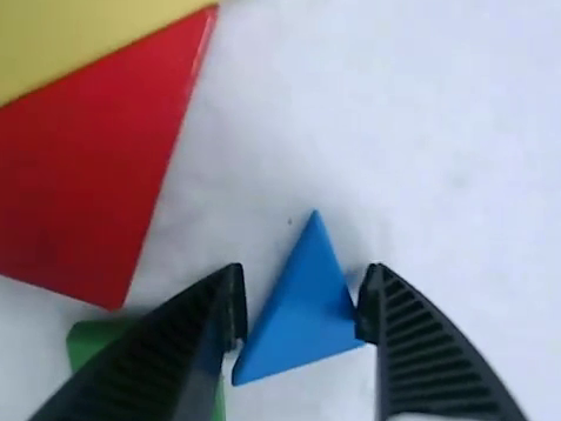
How far away does the small light blue triangle at (298, 316) sit from the point where this was shot?
1: 11.9 cm
2: 5.1 cm
3: 7.8 cm
4: 18.2 cm
1
Would you say the spot at (446, 240) or the spot at (388, 2) is farther from the camera?
1: the spot at (446, 240)
2: the spot at (388, 2)
1
Distance between the spot at (236, 106) and the small light blue triangle at (298, 316) please
1: 7.8 cm
2: 4.8 cm
2
the depth at the spot at (236, 106)?
1: 10.5 cm
2: 16.2 cm
1
